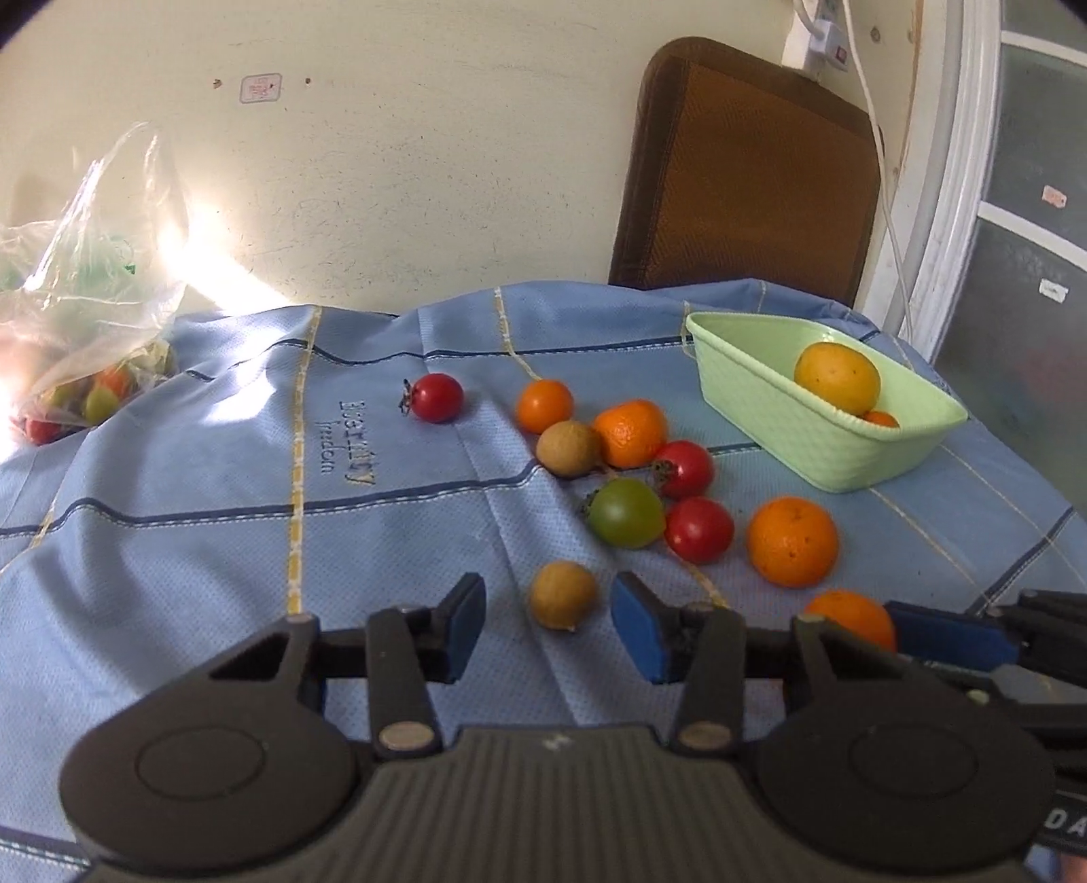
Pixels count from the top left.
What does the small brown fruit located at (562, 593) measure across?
2.3 cm.
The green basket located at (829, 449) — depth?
23.7 cm.
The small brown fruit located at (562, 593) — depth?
16.0 cm.
